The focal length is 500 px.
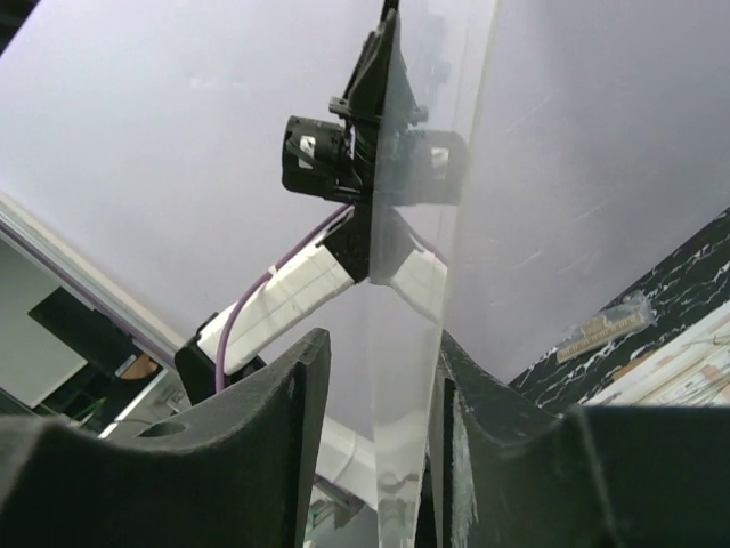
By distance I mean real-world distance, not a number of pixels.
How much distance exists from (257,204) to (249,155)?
79mm

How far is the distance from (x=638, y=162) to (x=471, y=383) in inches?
32.08

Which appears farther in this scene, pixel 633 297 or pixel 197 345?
pixel 633 297

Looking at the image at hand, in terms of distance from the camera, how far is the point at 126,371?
1095 millimetres

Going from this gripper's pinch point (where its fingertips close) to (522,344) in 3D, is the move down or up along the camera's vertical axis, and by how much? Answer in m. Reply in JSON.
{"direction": "down", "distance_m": 0.107}

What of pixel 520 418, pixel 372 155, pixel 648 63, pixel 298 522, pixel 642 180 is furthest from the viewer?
pixel 642 180

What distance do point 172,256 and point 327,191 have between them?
0.49 m

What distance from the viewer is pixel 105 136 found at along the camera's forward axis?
80.8 centimetres

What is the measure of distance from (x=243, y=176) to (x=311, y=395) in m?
0.75

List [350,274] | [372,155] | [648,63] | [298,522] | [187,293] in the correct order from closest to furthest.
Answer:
[298,522], [372,155], [350,274], [648,63], [187,293]

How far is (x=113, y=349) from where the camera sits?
1045mm

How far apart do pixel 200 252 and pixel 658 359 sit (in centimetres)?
72.3

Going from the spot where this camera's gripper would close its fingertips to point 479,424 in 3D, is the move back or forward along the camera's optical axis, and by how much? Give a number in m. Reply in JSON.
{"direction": "back", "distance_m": 0.076}

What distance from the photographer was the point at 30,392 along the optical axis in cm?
309.0

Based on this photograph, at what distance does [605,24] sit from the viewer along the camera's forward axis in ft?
2.33

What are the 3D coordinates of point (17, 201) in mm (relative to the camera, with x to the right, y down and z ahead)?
(-572, -119, 852)

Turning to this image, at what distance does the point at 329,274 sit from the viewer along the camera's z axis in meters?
0.51

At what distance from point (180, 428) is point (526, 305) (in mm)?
833

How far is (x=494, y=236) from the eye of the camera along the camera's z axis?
0.81 metres

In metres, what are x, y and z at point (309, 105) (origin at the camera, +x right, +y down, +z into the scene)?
(-0.084, -0.260, 0.773)

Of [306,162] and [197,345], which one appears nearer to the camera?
[306,162]

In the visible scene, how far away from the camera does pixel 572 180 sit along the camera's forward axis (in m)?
0.78

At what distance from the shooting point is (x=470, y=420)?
76 millimetres

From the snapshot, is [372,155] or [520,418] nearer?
[520,418]

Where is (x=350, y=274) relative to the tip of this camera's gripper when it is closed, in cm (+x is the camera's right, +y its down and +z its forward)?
(-1.6, -1.8, 35.3)

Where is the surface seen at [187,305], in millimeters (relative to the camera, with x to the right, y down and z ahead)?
(-311, 55, 892)

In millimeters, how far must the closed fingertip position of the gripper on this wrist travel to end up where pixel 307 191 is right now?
352
